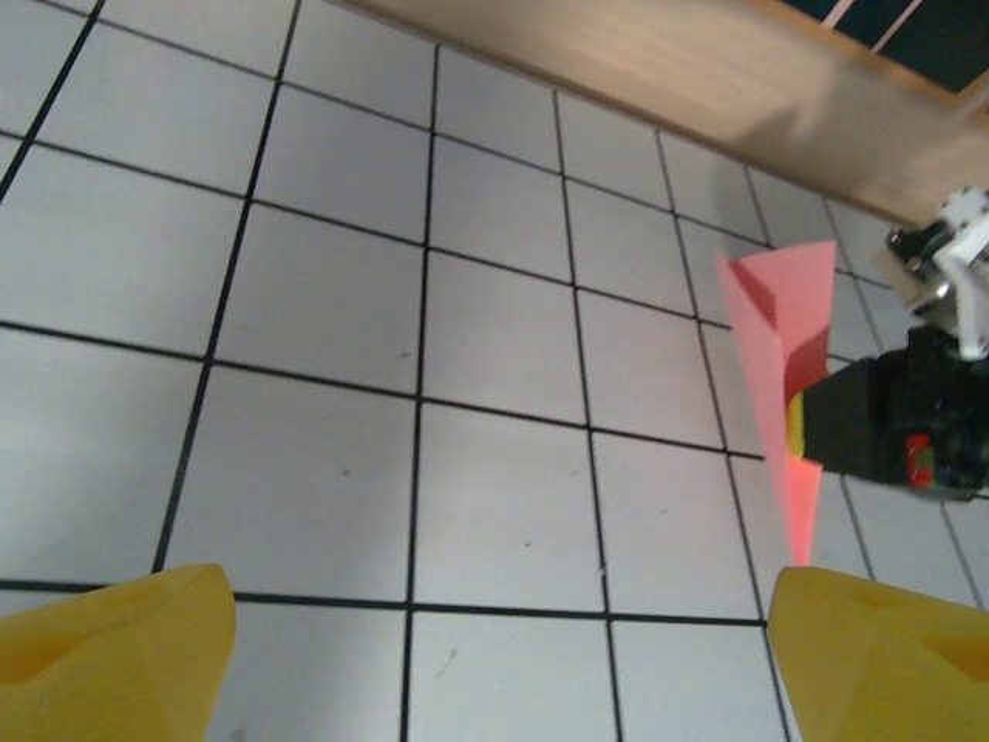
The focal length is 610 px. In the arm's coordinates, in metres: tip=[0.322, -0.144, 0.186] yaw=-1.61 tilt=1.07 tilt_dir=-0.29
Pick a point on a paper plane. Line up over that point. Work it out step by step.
Paper plane: pixel (781, 340)
Going straight down, the gripper lands at: (300, 687)
Offset right in the picture ≈ 0.213 m
Offset up in the picture ≈ 0.171 m
Picture right, in the arm's axes = (cos(yaw), sin(yaw)) = (cos(-1.61), sin(-1.61)) = (-0.039, -0.999)
Picture up, in the arm's axes = (-sin(yaw), cos(yaw)) = (0.999, -0.039)
Move = offset right * picture right + offset up * picture up = 0.213 * (-0.039, -0.999) + 0.171 * (0.999, -0.039) = (0.163, -0.219) m
Target = tip + move = (0.322, -0.144) + (0.163, -0.219) = (0.485, -0.363) m
Length of the move = sqrt(0.163^2 + (-0.219)^2) = 0.273 m
Already lined up (within 0.02 m)? 0.273 >= 0.02, so no
